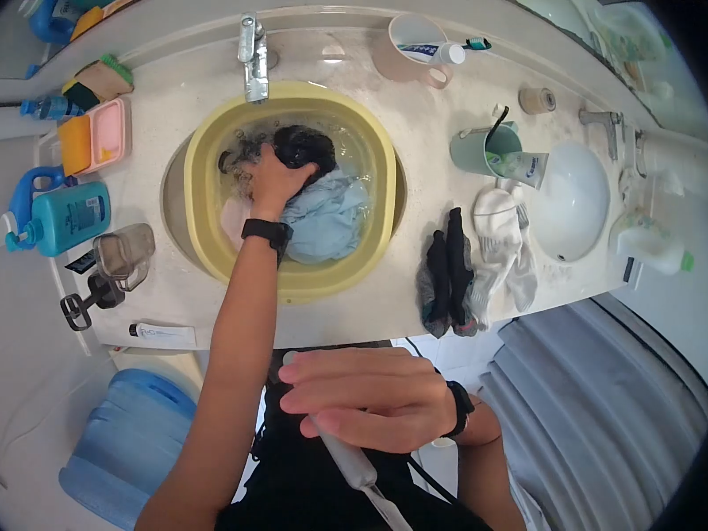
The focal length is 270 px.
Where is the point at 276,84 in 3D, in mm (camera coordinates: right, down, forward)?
(-110, -277, 334)

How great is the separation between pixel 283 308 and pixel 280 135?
11.90 inches

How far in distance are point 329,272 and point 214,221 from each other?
229mm

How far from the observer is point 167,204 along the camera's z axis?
0.405 metres

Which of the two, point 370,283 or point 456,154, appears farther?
point 370,283

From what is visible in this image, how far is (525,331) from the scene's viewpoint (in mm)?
1357

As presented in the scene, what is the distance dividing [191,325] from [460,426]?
1.587ft

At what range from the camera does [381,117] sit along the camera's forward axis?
0.383 m

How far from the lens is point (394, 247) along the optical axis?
46.8 centimetres

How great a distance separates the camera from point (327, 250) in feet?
1.521

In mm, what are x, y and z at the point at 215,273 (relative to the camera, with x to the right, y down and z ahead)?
(-235, 13, 422)

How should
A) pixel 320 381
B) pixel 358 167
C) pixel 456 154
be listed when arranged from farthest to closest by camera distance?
pixel 358 167 → pixel 456 154 → pixel 320 381

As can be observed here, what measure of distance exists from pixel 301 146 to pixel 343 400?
1.312 feet

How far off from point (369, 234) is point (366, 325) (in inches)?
6.80

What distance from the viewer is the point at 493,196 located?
1.429 ft

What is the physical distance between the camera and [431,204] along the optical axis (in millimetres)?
450

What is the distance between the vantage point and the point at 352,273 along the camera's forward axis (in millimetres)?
469

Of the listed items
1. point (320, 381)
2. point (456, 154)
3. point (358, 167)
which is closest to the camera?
point (320, 381)

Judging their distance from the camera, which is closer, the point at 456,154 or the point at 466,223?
the point at 456,154

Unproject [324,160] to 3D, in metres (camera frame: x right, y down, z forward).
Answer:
(-0.048, -0.178, 0.434)

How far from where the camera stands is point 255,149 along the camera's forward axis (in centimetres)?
40.7

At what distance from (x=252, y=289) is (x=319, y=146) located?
0.862 feet

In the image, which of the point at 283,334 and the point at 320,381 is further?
the point at 283,334
